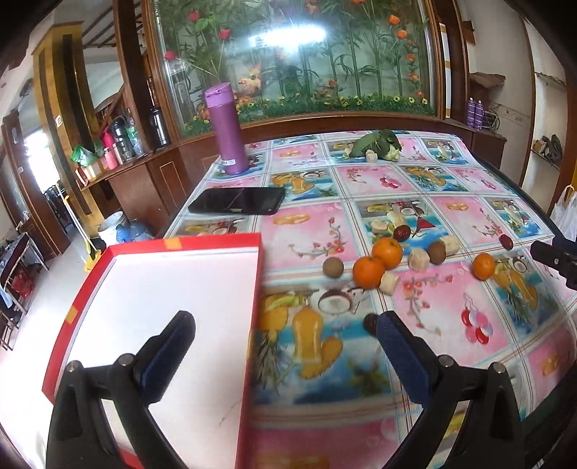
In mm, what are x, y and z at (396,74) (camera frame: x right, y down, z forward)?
(718, -1126, 968)

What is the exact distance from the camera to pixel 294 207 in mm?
347

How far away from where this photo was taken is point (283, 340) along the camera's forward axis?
19.0cm

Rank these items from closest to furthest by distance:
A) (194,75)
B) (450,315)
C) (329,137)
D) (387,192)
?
(450,315)
(387,192)
(329,137)
(194,75)

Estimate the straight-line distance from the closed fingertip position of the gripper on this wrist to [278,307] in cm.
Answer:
9.1

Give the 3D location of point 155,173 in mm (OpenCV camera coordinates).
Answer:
(-865, -498, 1232)

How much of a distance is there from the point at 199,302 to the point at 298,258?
0.13m

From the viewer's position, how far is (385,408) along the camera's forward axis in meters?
0.12

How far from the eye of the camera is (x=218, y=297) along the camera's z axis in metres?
0.23

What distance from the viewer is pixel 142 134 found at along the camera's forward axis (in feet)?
3.77

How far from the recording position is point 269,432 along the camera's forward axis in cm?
12.6

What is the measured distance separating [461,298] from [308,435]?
0.20m

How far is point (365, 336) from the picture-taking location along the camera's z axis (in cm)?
17.8

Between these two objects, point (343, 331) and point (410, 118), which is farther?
point (410, 118)

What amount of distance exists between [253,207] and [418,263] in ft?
0.83

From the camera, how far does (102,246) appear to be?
5.531 feet

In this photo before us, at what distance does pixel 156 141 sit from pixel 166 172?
292 millimetres

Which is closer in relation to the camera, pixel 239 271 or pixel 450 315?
pixel 450 315

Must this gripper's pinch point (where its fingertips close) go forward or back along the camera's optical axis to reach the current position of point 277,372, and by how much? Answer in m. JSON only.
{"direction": "forward", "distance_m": 0.036}

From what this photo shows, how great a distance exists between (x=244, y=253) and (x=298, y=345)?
13.8cm

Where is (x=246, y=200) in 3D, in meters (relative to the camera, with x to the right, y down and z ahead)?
(-0.066, -0.083, 0.368)

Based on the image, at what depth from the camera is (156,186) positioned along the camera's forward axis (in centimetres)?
128.2

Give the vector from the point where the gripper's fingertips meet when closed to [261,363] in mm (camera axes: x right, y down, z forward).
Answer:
(-21, 65, 44)

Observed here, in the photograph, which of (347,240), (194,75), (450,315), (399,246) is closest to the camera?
(450,315)

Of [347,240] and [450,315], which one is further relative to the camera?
[347,240]

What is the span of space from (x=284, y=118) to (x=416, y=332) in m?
1.32

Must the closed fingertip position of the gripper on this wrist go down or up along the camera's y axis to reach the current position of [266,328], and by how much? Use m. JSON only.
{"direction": "down", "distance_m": 0.041}
